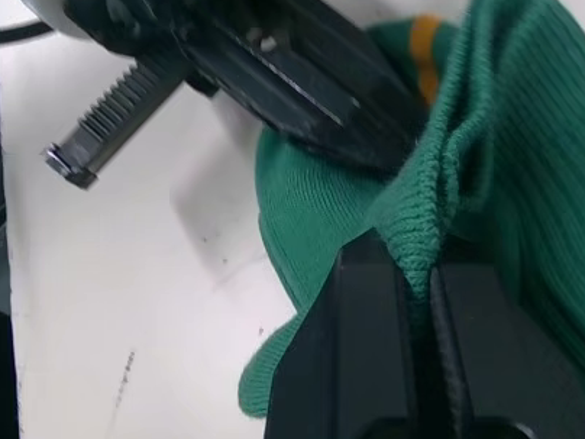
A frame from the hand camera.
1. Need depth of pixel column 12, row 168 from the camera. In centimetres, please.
30.5 cm.
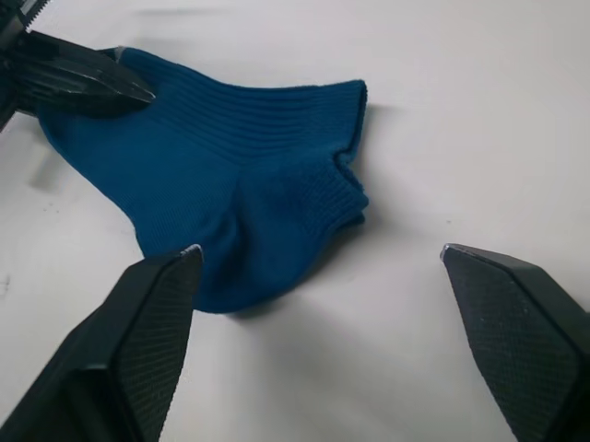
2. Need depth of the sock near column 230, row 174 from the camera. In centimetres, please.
14.9 cm.
